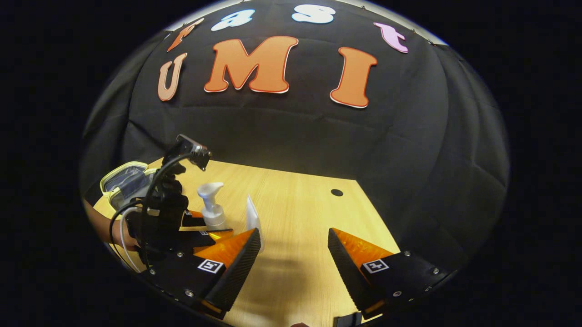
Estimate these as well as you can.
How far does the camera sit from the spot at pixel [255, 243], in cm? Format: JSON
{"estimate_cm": 12.6}

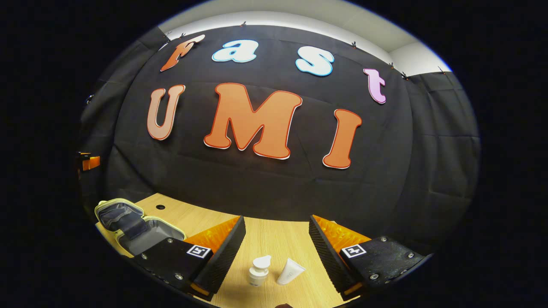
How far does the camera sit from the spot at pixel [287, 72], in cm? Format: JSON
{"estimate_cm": 49.5}

